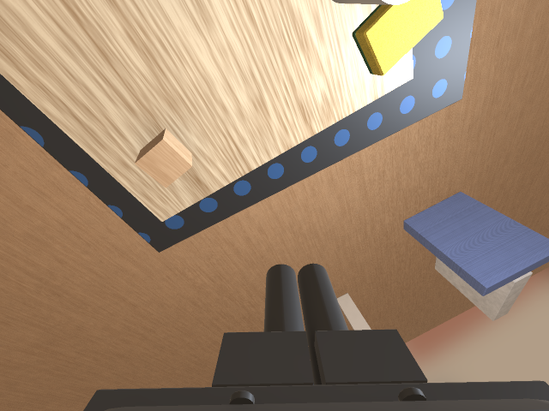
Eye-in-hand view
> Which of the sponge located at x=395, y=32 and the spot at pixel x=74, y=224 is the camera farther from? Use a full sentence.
Comparing the spot at pixel x=74, y=224 and the sponge located at x=395, y=32, the more distant object is the spot at pixel x=74, y=224.
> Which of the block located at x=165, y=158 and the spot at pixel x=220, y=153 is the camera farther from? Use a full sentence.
Comparing the spot at pixel x=220, y=153 and the block located at x=165, y=158, the more distant object is the spot at pixel x=220, y=153.
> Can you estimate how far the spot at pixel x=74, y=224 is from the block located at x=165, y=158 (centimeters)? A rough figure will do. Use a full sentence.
The distance of the block located at x=165, y=158 from the spot at pixel x=74, y=224 is about 121 cm.
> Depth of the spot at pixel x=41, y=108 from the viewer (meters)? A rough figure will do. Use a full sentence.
The depth of the spot at pixel x=41, y=108 is 0.23 m.
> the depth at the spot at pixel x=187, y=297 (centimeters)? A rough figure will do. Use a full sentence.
The spot at pixel x=187, y=297 lies at roughly 163 cm from the camera.
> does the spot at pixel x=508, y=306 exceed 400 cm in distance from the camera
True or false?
False
